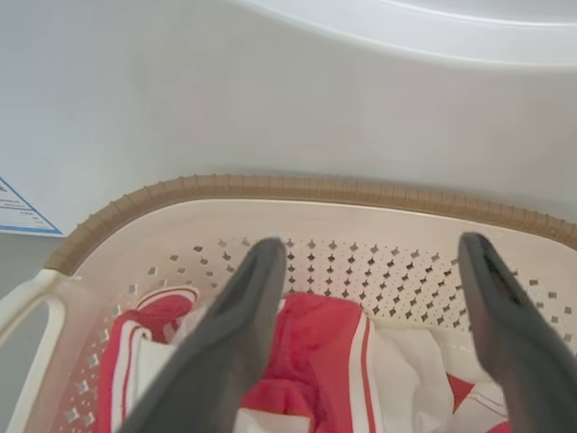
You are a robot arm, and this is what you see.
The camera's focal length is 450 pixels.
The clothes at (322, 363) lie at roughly 282 mm from the camera.
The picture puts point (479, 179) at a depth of 221 mm.
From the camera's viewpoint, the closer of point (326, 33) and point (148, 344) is point (326, 33).
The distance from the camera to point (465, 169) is 215 mm.
